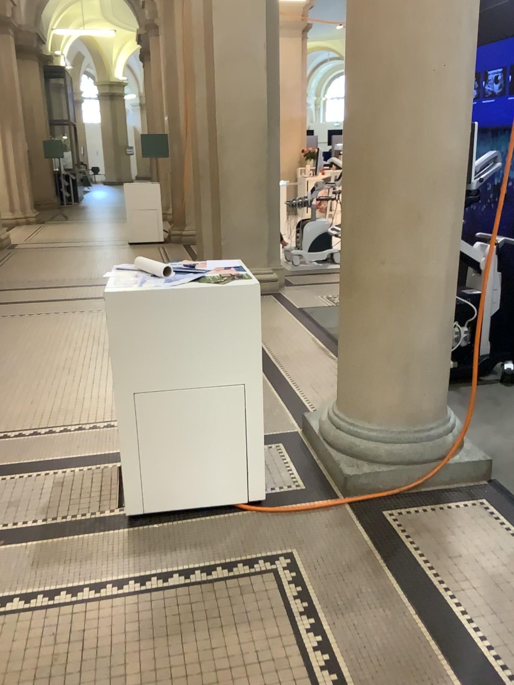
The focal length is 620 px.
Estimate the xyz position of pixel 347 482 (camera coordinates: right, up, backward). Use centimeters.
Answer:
(41, -64, -282)

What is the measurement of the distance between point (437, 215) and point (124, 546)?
1856 millimetres

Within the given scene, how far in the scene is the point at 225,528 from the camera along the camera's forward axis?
8.39 ft

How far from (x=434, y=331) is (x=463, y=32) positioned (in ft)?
3.95

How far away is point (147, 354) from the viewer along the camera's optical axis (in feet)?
7.99

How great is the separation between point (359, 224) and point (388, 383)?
72 cm

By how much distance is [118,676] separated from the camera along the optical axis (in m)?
1.85

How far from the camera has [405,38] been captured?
2372 mm

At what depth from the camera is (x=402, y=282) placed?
263 cm

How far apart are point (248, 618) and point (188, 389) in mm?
893

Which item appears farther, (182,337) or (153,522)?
(153,522)

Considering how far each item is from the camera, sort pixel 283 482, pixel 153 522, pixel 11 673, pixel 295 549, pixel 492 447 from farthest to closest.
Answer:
1. pixel 492 447
2. pixel 283 482
3. pixel 153 522
4. pixel 295 549
5. pixel 11 673

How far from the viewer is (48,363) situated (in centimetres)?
457

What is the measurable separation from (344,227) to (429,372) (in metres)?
0.76

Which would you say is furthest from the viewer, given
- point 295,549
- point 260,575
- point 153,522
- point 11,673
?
point 153,522

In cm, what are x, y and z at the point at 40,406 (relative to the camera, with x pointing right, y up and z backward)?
(-135, -40, -386)

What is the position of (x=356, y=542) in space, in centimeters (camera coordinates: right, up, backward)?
(39, -80, -244)

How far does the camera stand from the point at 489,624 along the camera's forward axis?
201 centimetres

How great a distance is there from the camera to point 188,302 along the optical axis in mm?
2409

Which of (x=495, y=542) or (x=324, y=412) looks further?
(x=324, y=412)

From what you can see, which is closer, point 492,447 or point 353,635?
point 353,635

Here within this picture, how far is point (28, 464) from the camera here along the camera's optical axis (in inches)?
123

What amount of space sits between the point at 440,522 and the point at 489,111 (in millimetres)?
1708
